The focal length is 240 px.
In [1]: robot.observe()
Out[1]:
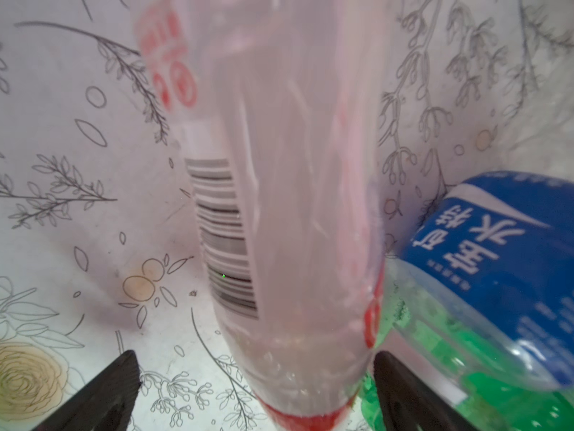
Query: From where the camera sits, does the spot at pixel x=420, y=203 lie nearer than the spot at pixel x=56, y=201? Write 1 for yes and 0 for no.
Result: 0
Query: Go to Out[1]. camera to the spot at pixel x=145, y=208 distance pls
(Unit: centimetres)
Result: Looks like 8.9 cm.
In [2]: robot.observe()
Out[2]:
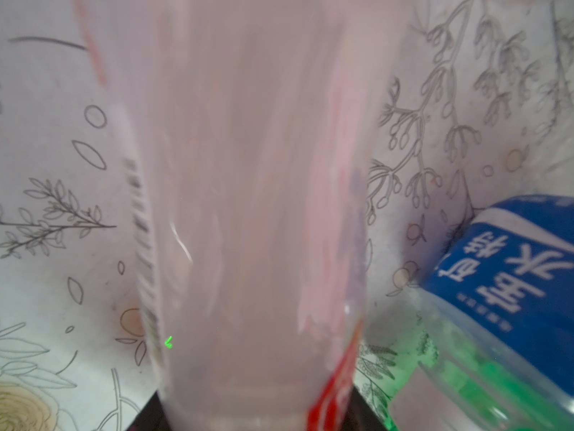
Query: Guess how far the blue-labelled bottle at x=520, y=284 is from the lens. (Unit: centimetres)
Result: I'd say 7.8 cm.
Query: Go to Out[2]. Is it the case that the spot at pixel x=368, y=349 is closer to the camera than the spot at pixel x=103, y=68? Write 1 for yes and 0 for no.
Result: 0
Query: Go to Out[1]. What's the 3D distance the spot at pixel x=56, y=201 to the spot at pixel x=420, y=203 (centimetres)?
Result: About 15.7 cm apart.
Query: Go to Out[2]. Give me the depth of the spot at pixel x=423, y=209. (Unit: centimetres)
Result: Close to 11.4 cm.
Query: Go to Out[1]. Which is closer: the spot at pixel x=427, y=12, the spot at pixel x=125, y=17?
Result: It looks like the spot at pixel x=125, y=17 is nearer.
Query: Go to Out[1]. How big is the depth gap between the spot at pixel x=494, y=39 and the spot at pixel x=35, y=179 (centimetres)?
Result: By about 4.5 cm.
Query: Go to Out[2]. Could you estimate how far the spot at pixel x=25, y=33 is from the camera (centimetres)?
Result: It's about 6.2 cm away.
